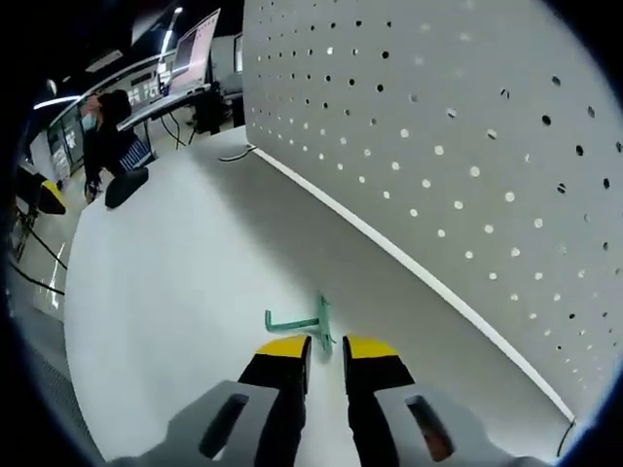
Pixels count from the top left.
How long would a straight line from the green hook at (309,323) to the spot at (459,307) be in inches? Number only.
4.9
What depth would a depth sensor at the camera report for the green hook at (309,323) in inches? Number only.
5.1
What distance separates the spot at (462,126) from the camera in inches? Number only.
3.3
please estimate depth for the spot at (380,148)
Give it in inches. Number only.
5.3
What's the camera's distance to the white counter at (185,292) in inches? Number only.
5.3
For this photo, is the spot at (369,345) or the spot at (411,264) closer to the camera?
spot at (369,345)
